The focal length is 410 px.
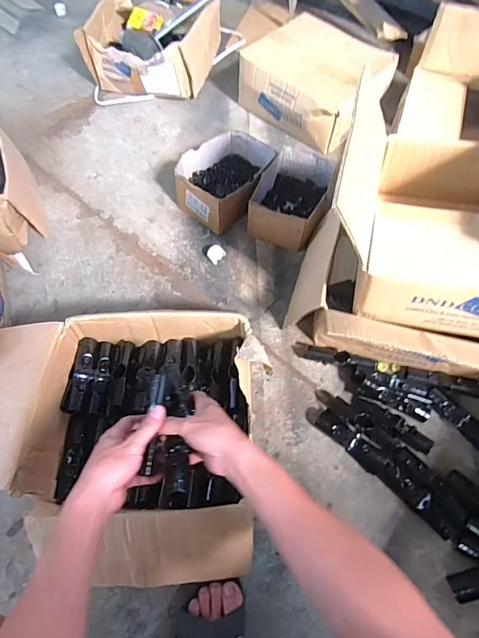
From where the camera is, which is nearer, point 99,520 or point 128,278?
point 99,520

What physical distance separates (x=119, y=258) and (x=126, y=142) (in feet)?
1.221

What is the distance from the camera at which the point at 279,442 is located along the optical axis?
0.708 meters

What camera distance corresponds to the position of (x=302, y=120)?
1021mm

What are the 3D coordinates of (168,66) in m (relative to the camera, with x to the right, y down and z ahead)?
(-0.182, -0.652, 1.075)

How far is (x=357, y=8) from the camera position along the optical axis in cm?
119.3

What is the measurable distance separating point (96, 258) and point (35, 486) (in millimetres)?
495

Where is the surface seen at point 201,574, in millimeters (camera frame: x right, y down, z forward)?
(-54, 361, 570)

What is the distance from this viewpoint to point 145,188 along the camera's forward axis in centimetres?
100.5

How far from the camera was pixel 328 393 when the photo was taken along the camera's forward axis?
0.755m

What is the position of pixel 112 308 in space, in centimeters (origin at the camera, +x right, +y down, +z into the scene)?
(-26.3, -2.1, 84.8)

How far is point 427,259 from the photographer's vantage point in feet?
2.079

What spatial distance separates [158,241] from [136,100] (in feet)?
1.711

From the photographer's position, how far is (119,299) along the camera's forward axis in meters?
0.856

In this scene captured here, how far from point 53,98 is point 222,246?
2.419 feet

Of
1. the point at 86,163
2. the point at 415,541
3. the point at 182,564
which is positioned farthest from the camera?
the point at 86,163

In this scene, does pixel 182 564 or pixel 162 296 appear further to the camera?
pixel 162 296

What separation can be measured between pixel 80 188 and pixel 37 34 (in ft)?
2.412

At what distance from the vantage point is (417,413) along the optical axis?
0.727 meters

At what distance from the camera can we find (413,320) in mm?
663

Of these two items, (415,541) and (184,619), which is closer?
(184,619)

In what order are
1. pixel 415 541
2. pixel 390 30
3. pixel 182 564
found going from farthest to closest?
pixel 390 30 → pixel 415 541 → pixel 182 564

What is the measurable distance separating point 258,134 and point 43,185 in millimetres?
561
